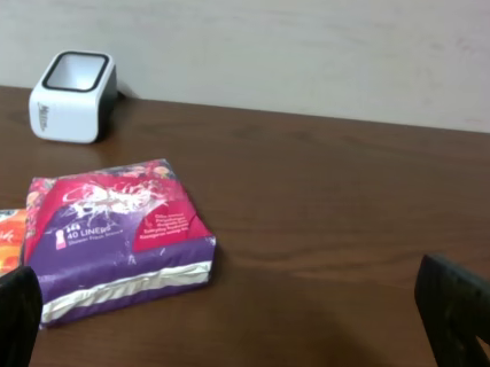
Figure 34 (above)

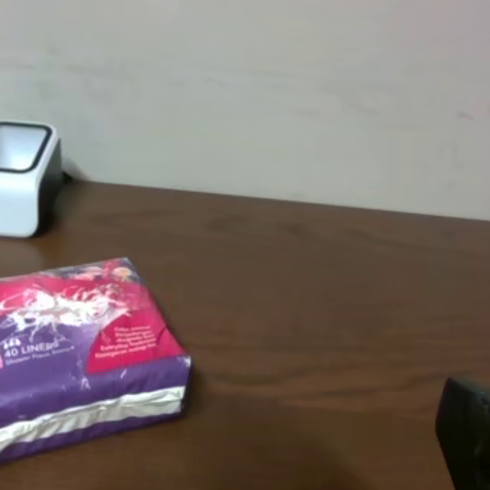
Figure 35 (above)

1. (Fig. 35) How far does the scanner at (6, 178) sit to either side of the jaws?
Close to 18.4 centimetres left.
